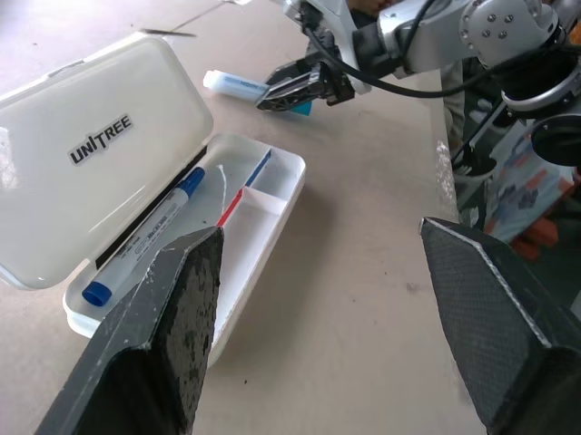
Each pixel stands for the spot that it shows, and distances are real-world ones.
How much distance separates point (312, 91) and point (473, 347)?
0.975 feet

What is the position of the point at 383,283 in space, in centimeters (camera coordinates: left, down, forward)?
(-6.7, 4.7, 25.7)

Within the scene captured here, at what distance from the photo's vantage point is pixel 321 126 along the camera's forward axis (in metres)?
0.382

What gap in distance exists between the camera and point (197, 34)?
43.2cm

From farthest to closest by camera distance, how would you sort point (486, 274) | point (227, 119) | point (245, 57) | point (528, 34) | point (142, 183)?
point (245, 57) → point (227, 119) → point (528, 34) → point (142, 183) → point (486, 274)

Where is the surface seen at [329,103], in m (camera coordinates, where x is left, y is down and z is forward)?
(-0.039, -0.116, 0.362)

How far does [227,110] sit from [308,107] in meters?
0.085

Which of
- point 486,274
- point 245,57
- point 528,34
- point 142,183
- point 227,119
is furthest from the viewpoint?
point 245,57

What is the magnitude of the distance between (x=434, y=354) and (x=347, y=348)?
5.9 centimetres

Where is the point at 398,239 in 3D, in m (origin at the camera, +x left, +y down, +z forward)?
(-0.088, 0.017, 0.292)

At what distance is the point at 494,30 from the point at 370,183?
153mm

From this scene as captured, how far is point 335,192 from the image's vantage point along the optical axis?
31.4cm

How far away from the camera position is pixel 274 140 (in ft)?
1.133

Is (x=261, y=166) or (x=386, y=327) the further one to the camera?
(x=261, y=166)

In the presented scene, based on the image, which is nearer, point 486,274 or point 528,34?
point 486,274

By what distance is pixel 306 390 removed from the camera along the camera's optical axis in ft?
0.631

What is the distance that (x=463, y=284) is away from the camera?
79mm

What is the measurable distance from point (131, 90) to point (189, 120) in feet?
0.174

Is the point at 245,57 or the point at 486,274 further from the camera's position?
the point at 245,57

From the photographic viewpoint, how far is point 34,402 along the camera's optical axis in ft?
0.523

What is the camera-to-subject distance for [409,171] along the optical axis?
365 millimetres

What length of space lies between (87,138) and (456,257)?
197 millimetres

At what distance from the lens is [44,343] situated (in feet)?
0.578
